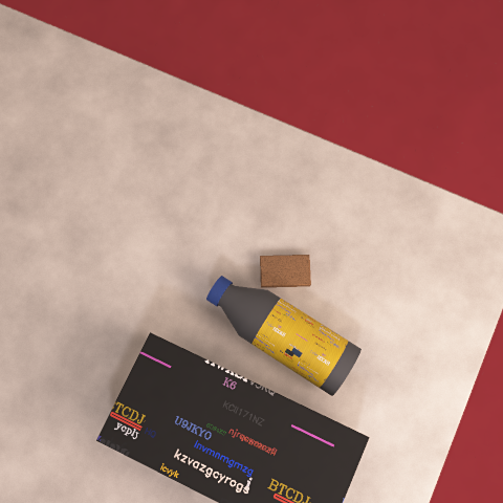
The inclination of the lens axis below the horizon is 76 deg.
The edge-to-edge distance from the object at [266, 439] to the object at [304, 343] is 0.022 metres.
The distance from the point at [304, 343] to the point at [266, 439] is 0.099 metres.
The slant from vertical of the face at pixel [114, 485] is 90 deg.
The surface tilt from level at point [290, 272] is 0 deg.
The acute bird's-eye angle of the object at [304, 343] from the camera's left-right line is 33 deg.
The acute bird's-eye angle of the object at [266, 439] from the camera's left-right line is 25 deg.
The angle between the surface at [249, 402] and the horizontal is 0 deg.
